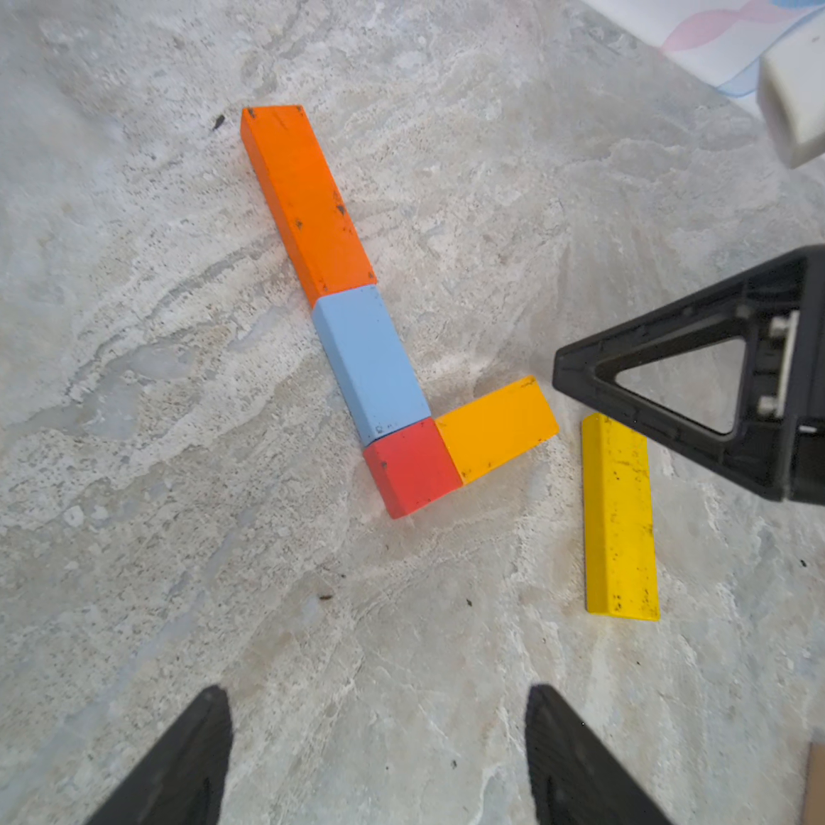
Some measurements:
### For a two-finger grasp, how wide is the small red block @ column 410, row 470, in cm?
3.2 cm.

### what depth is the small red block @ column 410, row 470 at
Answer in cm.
19.1 cm.

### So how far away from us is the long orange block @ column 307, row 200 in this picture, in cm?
20.7 cm.

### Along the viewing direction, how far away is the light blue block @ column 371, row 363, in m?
0.197 m.

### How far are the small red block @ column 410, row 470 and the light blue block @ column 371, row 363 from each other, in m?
0.044 m.

